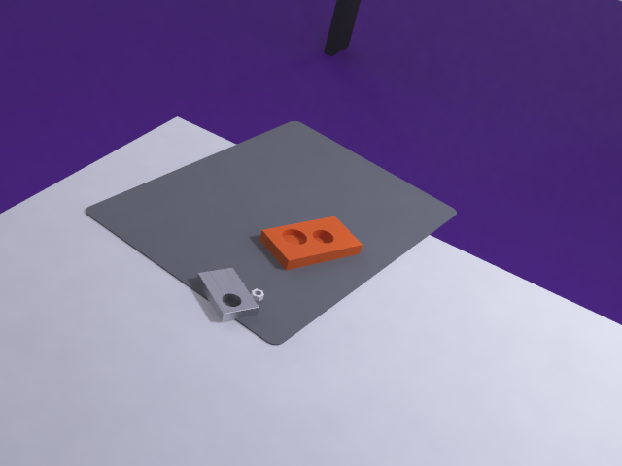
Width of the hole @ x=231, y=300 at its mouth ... 2.2cm
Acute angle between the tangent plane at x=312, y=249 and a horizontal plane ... 2 deg
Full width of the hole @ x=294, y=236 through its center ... 3.2cm
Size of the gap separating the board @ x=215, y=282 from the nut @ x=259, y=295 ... 0.5cm
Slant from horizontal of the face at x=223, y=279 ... 0 deg
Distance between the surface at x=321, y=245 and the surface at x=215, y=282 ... 16.1cm
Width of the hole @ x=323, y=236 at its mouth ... 2.8cm
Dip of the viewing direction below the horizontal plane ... 34 deg
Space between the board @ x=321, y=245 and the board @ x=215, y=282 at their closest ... 6.9cm
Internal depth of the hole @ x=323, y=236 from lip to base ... 1.2cm
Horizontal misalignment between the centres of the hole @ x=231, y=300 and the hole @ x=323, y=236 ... 18.2cm
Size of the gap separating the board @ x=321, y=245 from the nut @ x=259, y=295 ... 6.1cm
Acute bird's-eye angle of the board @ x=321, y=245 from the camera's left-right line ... 33 deg
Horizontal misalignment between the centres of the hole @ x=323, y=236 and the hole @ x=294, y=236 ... 3.9cm
